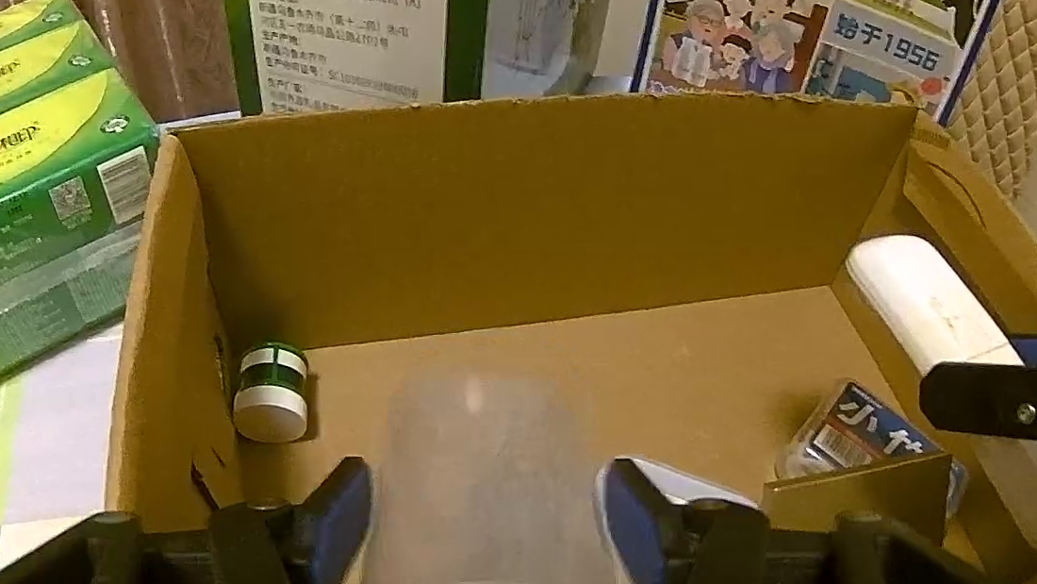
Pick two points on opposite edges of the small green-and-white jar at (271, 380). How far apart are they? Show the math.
Actual size: about 4.1 cm
Opposite edges: (271, 344), (271, 443)
Size in pixels = 443 - 344 = 99 px
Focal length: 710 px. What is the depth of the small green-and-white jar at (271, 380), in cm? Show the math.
Depth = focal length * actual size / size in pixels = 710 * 4.1 / 99 = 29.4 cm
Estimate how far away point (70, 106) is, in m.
0.284
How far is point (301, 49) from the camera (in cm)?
27.7
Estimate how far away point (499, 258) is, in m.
0.298
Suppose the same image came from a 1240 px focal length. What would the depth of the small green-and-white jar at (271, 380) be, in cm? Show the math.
Depth = focal length * actual size / size in pixels = 1240 * 4.1 / 99 = 51.4 cm
